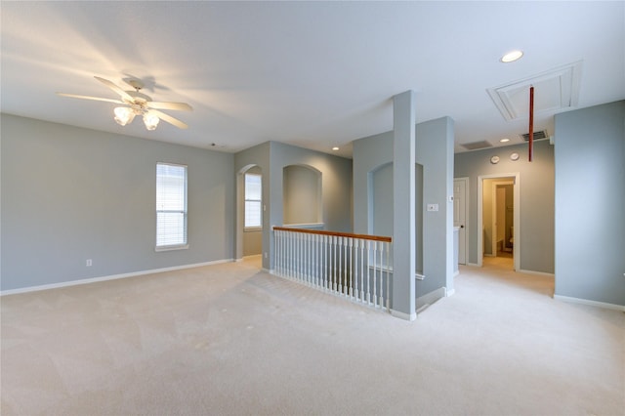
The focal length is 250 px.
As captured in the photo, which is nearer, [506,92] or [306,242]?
[506,92]

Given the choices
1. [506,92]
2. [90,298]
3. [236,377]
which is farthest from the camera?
[90,298]

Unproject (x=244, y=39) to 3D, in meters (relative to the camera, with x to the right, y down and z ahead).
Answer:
(-0.55, -1.37, 2.06)

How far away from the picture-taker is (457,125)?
409 cm

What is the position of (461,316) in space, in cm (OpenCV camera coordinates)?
(176, 129, 299)

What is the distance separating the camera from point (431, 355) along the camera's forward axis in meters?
2.20

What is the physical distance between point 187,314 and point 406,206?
291 cm

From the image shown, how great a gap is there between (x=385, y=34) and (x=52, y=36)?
2.64 m

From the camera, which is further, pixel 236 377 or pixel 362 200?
pixel 362 200

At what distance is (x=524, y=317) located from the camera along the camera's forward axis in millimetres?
2949

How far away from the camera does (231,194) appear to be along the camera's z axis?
6.23 meters

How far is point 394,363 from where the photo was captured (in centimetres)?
209

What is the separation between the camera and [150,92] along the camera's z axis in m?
2.97

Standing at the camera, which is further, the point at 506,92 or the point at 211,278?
the point at 211,278

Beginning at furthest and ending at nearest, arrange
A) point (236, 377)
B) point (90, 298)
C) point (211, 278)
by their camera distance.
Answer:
1. point (211, 278)
2. point (90, 298)
3. point (236, 377)

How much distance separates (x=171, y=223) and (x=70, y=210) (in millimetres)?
1567

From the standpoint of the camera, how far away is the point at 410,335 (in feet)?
8.38

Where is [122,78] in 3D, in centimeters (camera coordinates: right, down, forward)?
(-198, -135, 263)

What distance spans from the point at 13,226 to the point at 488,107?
7.04 m

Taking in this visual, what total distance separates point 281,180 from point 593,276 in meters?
5.01

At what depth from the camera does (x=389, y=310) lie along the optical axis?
310 centimetres

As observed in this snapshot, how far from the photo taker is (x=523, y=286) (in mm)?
4160

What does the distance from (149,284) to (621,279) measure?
6732 mm
